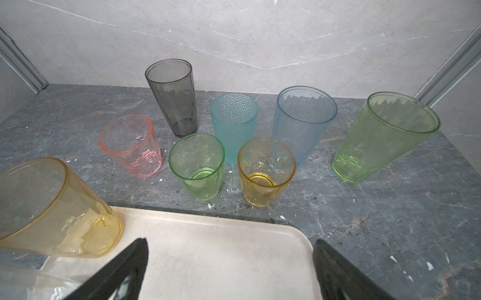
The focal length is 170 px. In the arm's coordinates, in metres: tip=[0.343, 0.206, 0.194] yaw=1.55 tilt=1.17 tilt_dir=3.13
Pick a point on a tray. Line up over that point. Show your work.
Tray: pixel (214, 257)
Going straight down, the gripper lands at: (234, 281)
Error right in the image ≈ -0.030 m
Error up in the image ≈ 0.026 m
Image right, in the arm's axes = (cos(yaw), sin(yaw)) = (cos(1.55), sin(1.55)) = (0.021, 1.000)
Image up, in the arm's axes = (-sin(yaw), cos(yaw)) = (-1.000, 0.021)
Move = error right × image right + error up × image up = -0.030 × (0.021, 1.000) + 0.026 × (-1.000, 0.021) = (-0.027, -0.029) m
New position = tip + move = (0.343, 0.206) + (-0.027, -0.029) = (0.316, 0.177) m
Distance to move = √((-0.027)² + (-0.029)²) = 0.040 m
Already lined up (within 0.02 m)? 0.040 ≥ 0.02, so no
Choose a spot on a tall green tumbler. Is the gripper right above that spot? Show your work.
Tall green tumbler: pixel (411, 124)
Going straight down, the gripper lands at: (234, 281)
Error right in the image ≈ 0.259 m
Error up in the image ≈ 0.164 m
Image right, in the arm's axes = (cos(yaw), sin(yaw)) = (cos(1.55), sin(1.55)) = (0.021, 1.000)
Image up, in the arm's axes = (-sin(yaw), cos(yaw)) = (-1.000, 0.021)
Move = error right × image right + error up × image up = 0.259 × (0.021, 1.000) + 0.164 × (-1.000, 0.021) = (-0.159, 0.262) m
New position = tip + move = (0.343, 0.206) + (-0.159, 0.262) = (0.184, 0.468) m
Distance to move = √((-0.159)² + 0.262²) = 0.306 m
Lined up (within 0.02 m)? 0.306 ≥ 0.02, so no
